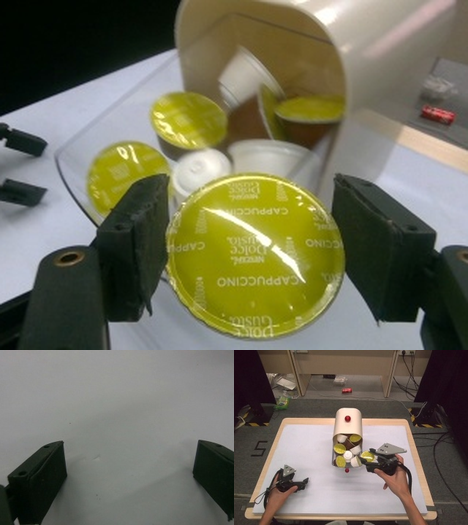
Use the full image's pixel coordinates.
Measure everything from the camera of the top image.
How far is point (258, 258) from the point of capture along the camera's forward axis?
0.289 ft

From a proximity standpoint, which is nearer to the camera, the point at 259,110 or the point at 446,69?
the point at 259,110

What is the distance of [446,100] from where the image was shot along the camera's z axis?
70.11 inches

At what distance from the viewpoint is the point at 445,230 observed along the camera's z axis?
12.58 inches

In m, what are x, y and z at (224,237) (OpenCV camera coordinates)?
(-0.003, 0.018, 0.091)

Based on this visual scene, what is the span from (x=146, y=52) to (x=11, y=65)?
0.261 m

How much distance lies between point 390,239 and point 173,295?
0.225 metres

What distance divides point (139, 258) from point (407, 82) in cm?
21.7

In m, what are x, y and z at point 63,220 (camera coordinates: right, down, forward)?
(-0.173, 0.047, 0.313)

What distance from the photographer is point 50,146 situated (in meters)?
0.392

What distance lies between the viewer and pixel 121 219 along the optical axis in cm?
7.3

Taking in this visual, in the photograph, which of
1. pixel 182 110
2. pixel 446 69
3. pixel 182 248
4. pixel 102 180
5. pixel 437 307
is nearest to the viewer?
pixel 437 307

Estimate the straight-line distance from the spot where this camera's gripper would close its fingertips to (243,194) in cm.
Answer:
1.7

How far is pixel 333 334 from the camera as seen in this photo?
246mm

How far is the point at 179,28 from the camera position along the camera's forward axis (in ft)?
0.673

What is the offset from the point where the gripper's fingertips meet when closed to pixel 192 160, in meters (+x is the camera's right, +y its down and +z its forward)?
(-0.030, -0.017, 0.084)

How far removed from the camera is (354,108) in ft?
0.528

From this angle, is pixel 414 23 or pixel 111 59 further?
pixel 111 59

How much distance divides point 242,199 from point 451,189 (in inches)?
14.09

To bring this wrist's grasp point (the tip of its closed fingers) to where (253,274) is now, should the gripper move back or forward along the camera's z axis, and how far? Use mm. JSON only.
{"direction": "back", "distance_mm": 26}

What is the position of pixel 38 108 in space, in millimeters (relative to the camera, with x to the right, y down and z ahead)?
(-287, -98, 452)

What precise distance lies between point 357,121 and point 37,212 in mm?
315

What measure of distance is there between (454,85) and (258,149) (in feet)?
7.008

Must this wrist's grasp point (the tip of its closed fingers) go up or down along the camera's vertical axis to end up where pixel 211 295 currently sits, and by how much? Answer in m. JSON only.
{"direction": "down", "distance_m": 0.024}

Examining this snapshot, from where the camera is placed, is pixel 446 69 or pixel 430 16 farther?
pixel 446 69

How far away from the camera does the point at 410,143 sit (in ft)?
1.414

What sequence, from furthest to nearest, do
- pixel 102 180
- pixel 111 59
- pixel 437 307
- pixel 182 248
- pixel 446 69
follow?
1. pixel 446 69
2. pixel 111 59
3. pixel 102 180
4. pixel 182 248
5. pixel 437 307
